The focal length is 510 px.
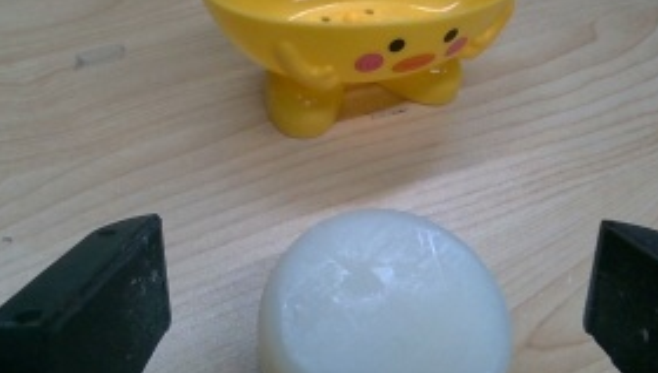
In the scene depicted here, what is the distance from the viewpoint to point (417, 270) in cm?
12.9

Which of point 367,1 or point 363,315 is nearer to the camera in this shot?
point 363,315

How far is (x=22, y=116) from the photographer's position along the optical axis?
7.79 inches

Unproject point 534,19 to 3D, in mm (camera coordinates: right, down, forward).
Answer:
(109, -89, 276)

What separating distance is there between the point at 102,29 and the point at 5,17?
0.140 ft

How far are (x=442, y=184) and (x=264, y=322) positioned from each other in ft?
0.336

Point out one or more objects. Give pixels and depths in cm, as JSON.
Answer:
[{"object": "bowl", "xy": [365, 5], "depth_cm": 22.2}]

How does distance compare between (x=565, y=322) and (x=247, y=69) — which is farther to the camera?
(x=247, y=69)

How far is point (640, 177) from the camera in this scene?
214 millimetres

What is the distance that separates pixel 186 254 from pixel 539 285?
122 mm

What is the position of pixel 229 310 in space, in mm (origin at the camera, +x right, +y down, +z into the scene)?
(-32, 39, 159)

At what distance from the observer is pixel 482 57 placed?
25.2cm

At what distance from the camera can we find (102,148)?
19.2 centimetres

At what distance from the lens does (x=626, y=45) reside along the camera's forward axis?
0.271m

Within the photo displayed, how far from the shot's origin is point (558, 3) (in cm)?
28.8

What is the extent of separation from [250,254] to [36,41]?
0.467 ft

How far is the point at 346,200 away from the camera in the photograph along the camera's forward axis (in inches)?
7.50

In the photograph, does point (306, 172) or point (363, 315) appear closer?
point (363, 315)
